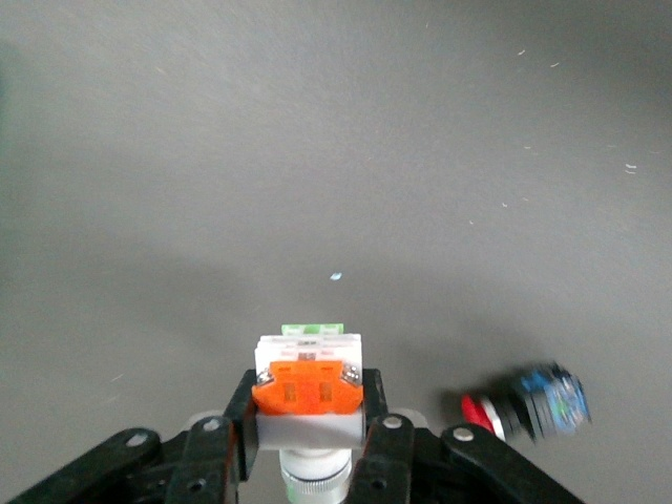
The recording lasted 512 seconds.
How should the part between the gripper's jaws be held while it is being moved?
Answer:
Firmly, but without crushing it.
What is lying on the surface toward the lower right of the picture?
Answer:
It is a small black part with a red end and some blue on its other end.
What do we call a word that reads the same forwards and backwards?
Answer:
It is called a palindrome.
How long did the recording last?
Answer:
512 seconds
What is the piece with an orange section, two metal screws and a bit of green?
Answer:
A white plastic part, likely an electrical component
Camera distance of the point at (651, 458)?
Answer:
31.4 centimeters
In this picture, how far from the camera is the orange block at (311, 384)?
Answer:
13.3 centimeters
